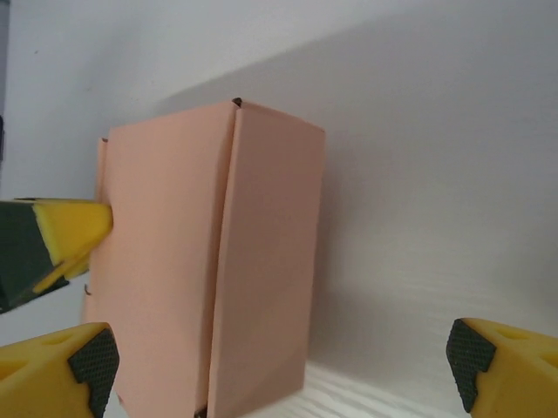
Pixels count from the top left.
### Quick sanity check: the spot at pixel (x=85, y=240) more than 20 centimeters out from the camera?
nope

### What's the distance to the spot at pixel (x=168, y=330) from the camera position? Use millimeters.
119

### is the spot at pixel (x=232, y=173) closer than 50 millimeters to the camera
nope

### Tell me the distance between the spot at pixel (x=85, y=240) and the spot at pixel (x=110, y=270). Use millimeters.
19

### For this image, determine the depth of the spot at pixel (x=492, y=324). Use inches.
3.4

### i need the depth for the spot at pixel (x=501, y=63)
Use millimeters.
113

